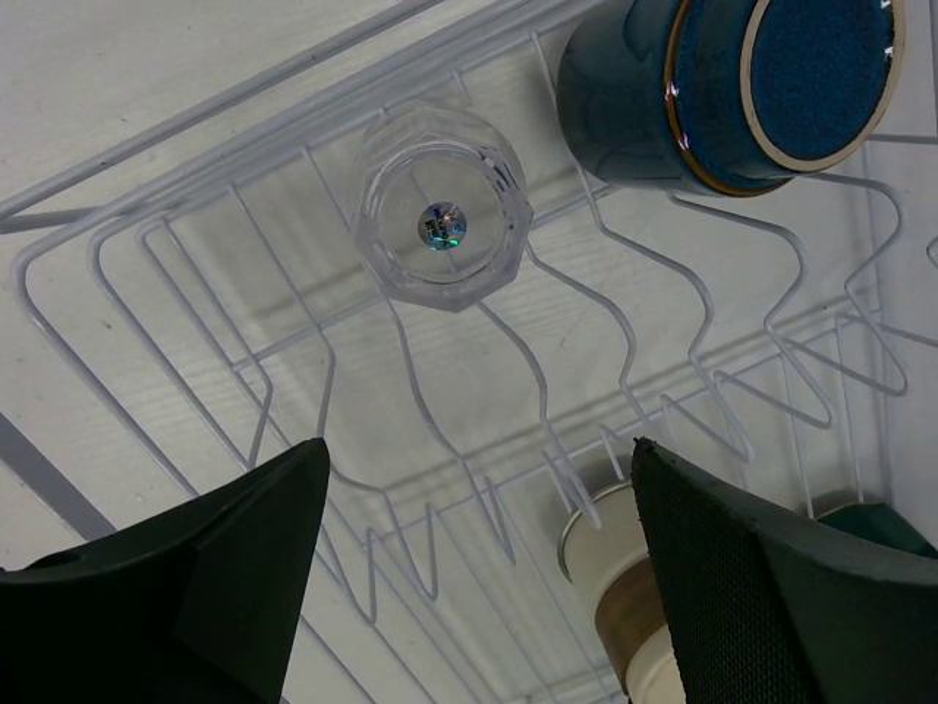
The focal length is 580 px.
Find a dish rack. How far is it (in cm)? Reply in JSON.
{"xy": [754, 333], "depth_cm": 28.4}
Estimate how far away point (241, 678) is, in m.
0.10
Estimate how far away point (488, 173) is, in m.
0.15
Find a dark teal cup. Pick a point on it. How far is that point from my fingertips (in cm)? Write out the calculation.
Where the fingertips would meet: pixel (475, 430), depth: about 14.9 cm
Dark teal cup: pixel (695, 96), depth: about 14.4 cm
Ahead = object depth - fingertip depth = 14.4 - 14.9 = -0.5 cm
Right of the fingertips: about 5.5 cm
Down from the fingertips: about -8.4 cm
Total distance = sqrt(ahead^2 + right^2 + down^2) = sqrt((-0.5)^2 + 5.5^2 + (-8.4)^2) = 10.1 cm
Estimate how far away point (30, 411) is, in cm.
26.4
